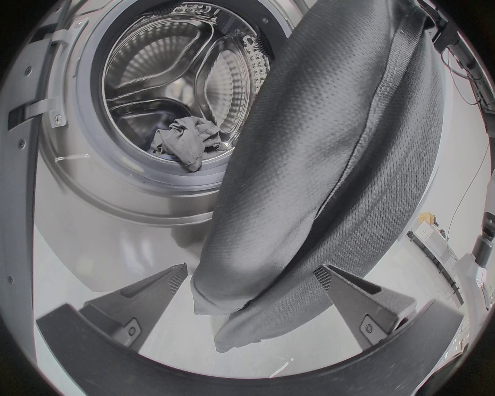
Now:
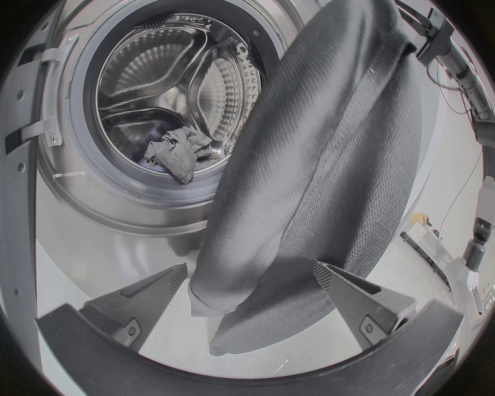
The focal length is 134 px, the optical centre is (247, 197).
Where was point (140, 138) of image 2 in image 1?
[147, 130]
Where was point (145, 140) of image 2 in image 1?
[151, 132]
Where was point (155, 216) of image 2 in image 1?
[160, 205]
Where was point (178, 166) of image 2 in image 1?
[186, 153]
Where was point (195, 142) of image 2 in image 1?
[203, 130]
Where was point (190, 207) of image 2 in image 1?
[197, 195]
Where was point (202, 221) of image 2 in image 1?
[208, 212]
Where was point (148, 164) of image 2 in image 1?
[154, 154]
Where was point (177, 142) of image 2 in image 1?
[185, 129]
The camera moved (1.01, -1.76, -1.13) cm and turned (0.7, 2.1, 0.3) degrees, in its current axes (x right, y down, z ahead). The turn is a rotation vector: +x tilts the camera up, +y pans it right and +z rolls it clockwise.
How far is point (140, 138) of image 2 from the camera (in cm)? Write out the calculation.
Match in image 1: (147, 130)
Lens distortion: too large to triangulate
Depth ~ 33.2 cm
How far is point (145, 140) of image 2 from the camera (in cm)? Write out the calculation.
Match in image 1: (151, 132)
Lens distortion: too large to triangulate
Depth ~ 34.3 cm
